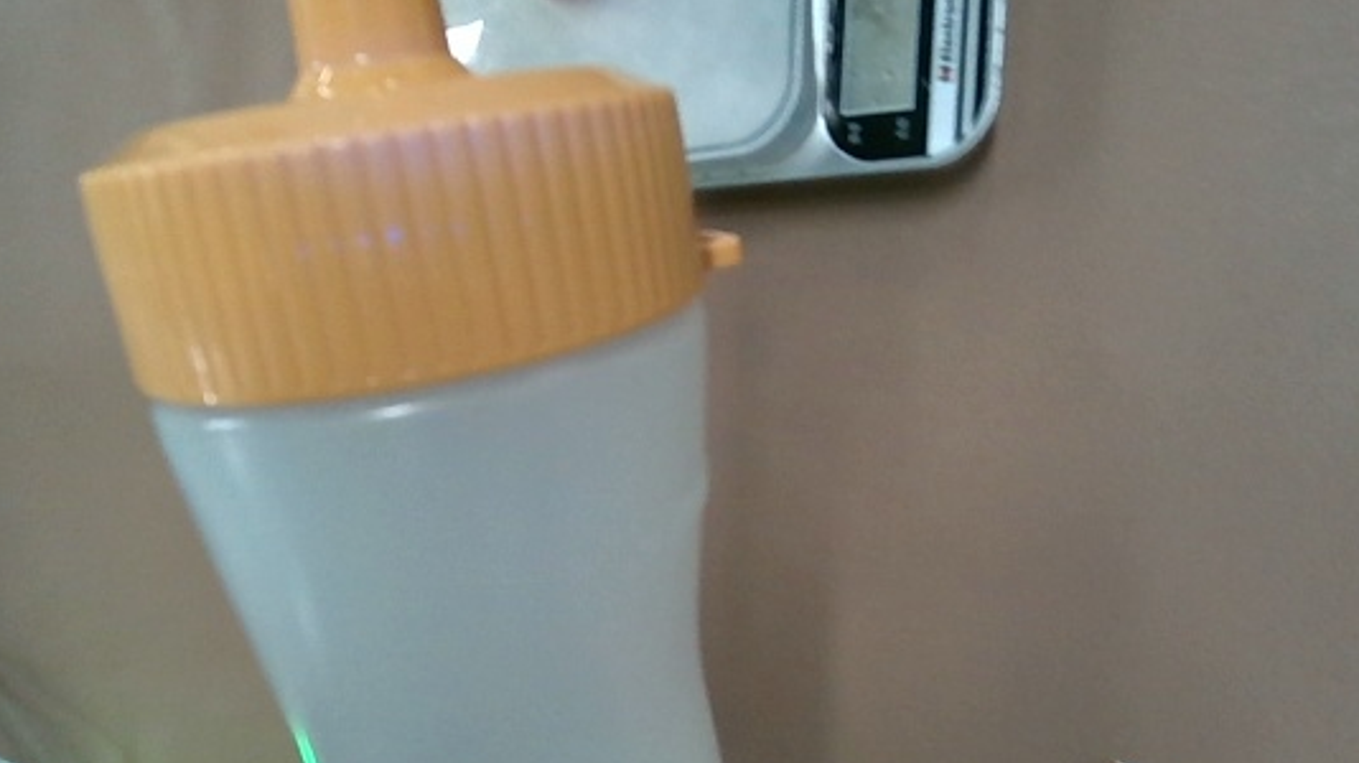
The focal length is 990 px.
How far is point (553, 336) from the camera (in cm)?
7.4
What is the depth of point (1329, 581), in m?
0.252
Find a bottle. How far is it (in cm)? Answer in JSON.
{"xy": [405, 288], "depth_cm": 6.9}
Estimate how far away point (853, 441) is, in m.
0.316
